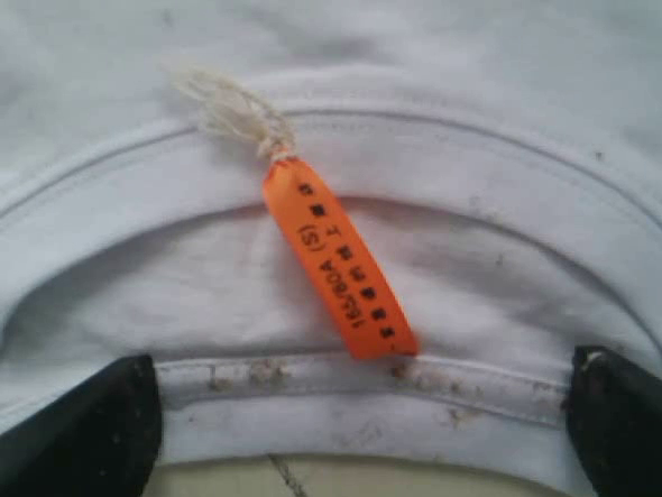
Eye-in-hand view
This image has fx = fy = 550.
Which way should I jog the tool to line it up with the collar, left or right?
Right.
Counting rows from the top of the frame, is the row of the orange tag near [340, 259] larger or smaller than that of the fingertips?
Smaller.
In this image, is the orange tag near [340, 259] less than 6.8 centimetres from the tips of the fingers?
Yes.
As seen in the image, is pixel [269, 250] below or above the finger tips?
Above.
